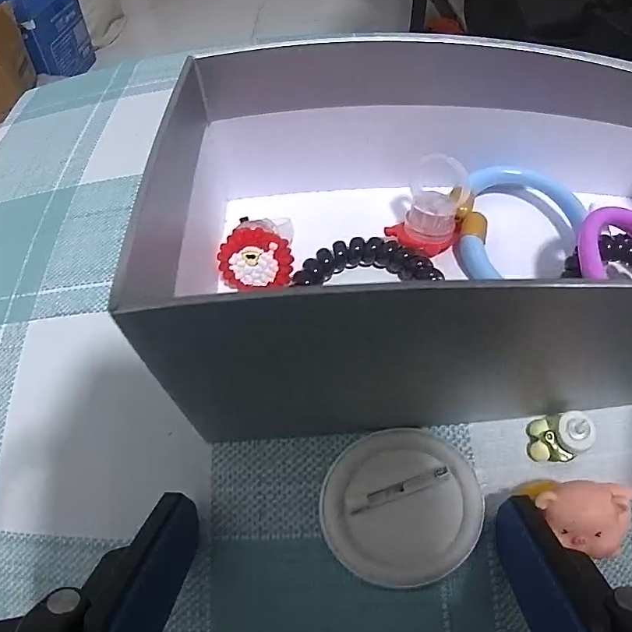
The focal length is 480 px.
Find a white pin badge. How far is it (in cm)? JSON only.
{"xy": [402, 508], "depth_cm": 11.7}
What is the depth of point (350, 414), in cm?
11.5
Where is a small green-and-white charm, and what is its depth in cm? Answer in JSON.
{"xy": [560, 436], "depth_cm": 11.7}
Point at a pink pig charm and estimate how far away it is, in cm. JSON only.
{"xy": [591, 519], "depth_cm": 9.6}
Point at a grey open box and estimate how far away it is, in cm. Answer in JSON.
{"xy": [501, 350], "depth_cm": 9.1}
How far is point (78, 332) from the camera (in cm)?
14.1
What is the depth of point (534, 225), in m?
0.160
